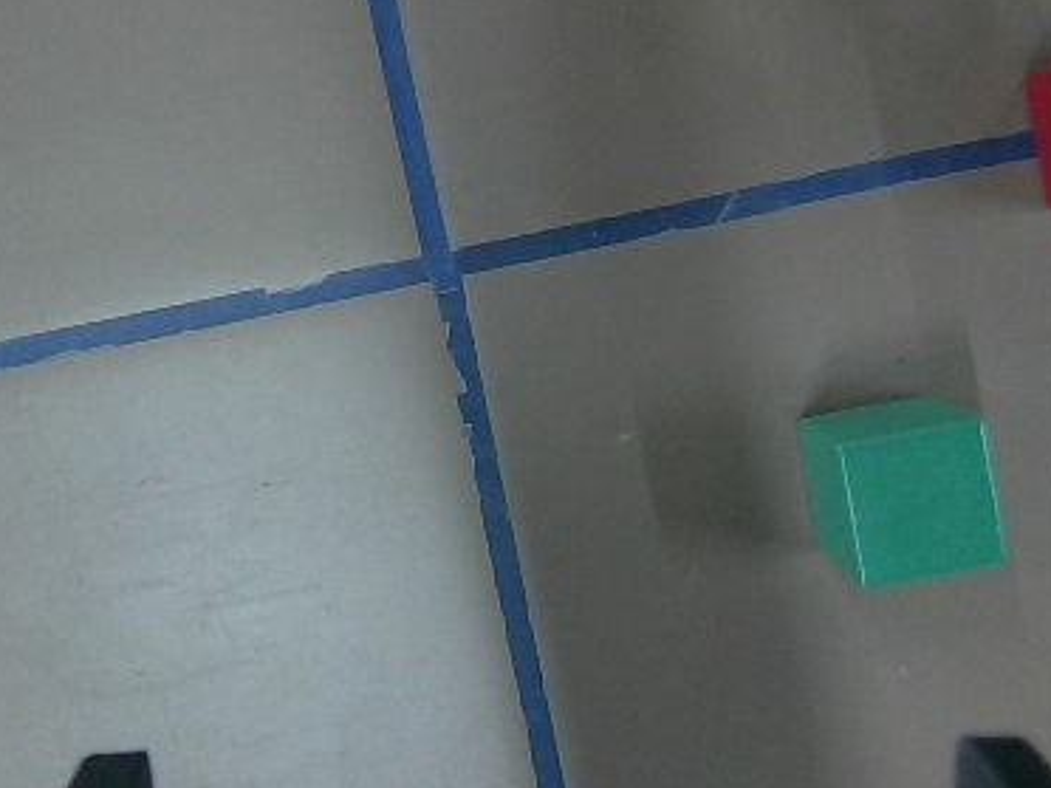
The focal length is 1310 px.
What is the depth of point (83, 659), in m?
0.48
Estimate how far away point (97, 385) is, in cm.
46.7
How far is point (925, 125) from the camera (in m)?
0.46
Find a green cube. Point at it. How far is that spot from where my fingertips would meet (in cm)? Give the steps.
Where the fingertips would meet: pixel (544, 774), depth ≈ 16.0 cm
Green cube: pixel (897, 470), depth ≈ 42.3 cm
Forward = object depth - fingertip depth = 42.3 - 16.0 = 26.3 cm
Right of the fingertips ≈ 13.4 cm
Down from the fingertips ≈ -0.4 cm
Total distance = √(forward² + right² + down²) = √(26.3² + 13.4² + (-0.4)²) = 29.5 cm
